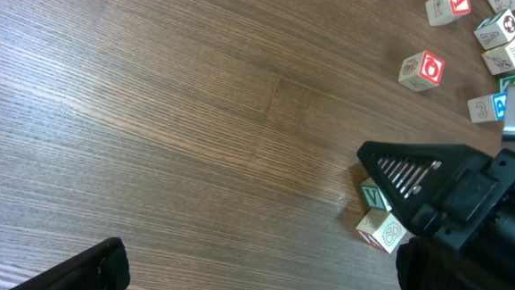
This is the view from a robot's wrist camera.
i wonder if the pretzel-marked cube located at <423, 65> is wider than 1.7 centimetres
yes

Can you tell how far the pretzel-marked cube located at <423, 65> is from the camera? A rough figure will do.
I'd estimate 12 inches.

